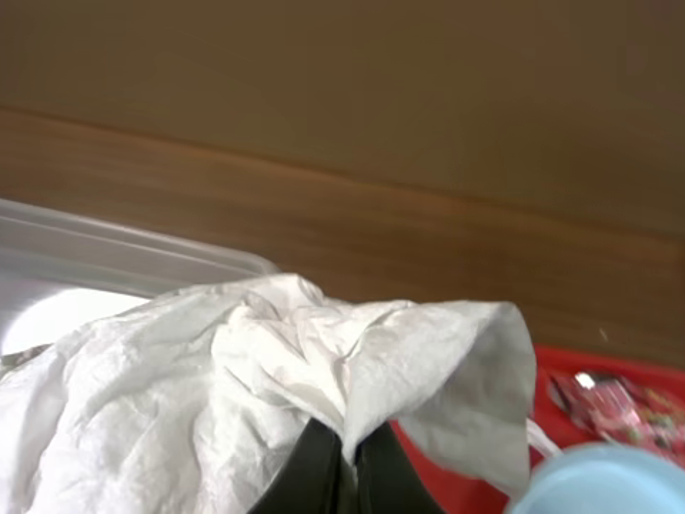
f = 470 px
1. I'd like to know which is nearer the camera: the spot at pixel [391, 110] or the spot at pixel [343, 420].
It's the spot at pixel [343, 420].
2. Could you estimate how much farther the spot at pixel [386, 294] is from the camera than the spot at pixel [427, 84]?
About 6.7 centimetres.
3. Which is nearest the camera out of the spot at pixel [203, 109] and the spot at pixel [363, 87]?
The spot at pixel [363, 87], it seems.
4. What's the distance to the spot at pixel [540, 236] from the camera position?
About 41.3 centimetres from the camera.
